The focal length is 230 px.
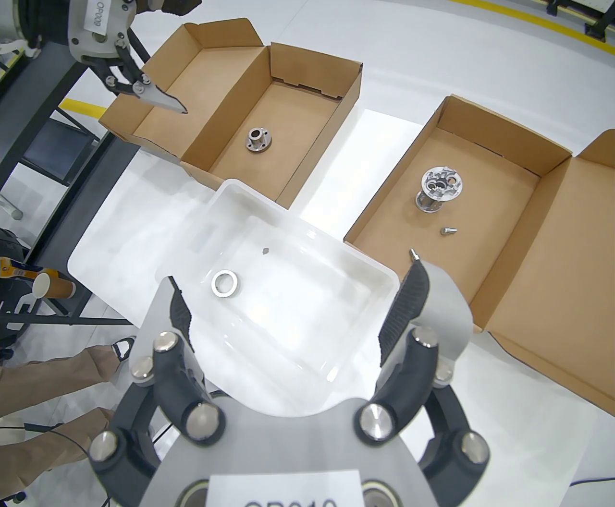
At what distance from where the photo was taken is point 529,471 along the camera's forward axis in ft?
0.924

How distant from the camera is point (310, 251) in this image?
41.0cm

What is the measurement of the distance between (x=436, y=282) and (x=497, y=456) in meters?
0.408

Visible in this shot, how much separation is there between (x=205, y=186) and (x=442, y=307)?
1.593 ft

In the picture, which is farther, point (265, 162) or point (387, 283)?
point (265, 162)

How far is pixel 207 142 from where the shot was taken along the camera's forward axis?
44.3 cm

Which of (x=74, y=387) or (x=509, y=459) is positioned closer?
(x=509, y=459)

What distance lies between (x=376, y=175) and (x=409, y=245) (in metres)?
0.141

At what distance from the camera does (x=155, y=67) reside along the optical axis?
0.472 meters

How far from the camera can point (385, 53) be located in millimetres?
1145

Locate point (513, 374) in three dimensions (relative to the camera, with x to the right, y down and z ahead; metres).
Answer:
(0.308, 0.176, 0.316)

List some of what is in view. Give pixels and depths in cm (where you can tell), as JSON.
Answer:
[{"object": "metal ring", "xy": [224, 283]}, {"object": "paper cup", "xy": [53, 286], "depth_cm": 63.9}, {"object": "clear plastic tray", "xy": [298, 311]}]

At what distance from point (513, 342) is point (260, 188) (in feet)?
1.460

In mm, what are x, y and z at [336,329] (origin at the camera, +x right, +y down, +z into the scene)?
(55, 125, 374)

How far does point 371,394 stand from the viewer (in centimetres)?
34.1

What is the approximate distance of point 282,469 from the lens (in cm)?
5.0

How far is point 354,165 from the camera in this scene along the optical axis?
43.2 cm

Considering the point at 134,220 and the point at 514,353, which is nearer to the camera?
the point at 514,353
